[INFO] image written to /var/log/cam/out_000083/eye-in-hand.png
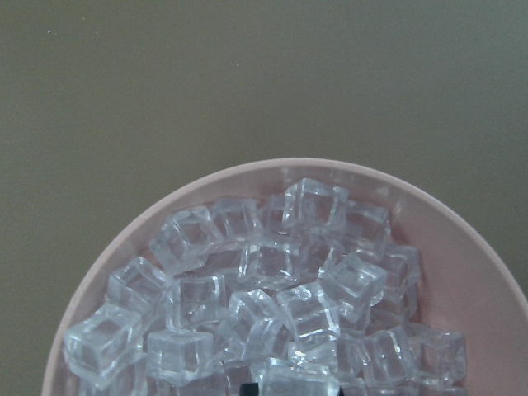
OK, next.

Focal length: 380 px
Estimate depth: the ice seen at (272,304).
Looks like 18 cm.
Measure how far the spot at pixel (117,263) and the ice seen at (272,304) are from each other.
Somewhere around 7 cm.
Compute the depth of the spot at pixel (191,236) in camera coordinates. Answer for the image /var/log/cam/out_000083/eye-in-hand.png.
About 17 cm.
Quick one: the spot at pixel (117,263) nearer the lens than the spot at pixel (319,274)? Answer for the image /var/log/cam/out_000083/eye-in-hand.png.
Yes.
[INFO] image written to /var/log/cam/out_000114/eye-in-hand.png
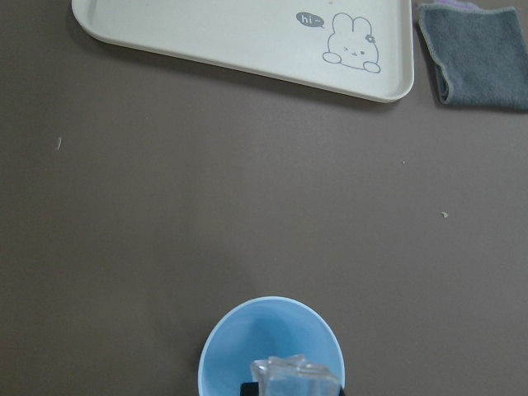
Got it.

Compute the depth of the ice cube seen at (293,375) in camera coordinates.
About 15 cm from the camera.
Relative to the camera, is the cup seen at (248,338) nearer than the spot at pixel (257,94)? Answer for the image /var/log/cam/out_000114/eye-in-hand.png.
Yes.
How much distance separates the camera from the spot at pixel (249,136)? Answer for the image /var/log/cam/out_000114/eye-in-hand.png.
Approximately 32 cm.
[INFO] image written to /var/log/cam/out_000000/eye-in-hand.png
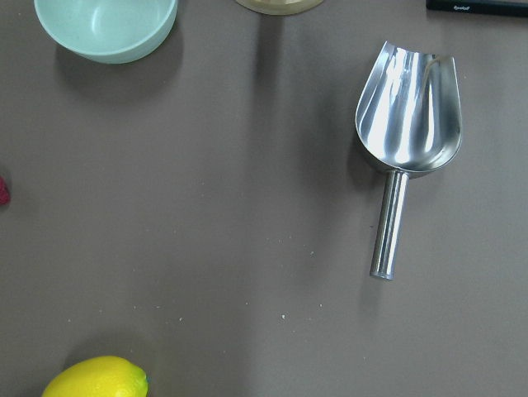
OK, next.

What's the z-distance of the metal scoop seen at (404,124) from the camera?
36 cm or so.
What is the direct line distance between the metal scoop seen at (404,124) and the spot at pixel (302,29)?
Roughly 15 cm in a straight line.
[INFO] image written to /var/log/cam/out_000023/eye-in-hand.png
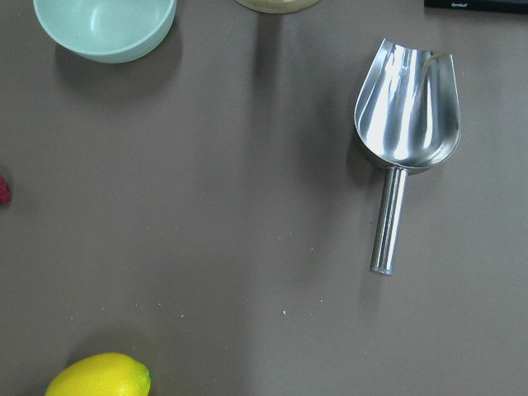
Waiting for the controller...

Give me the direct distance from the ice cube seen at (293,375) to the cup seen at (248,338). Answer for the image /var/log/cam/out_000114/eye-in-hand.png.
Roughly 12 cm in a straight line.
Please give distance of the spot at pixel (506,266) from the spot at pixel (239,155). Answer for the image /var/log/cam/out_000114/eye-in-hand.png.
approx 26 cm
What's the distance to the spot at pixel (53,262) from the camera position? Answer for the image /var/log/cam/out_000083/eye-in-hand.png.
About 25 cm.
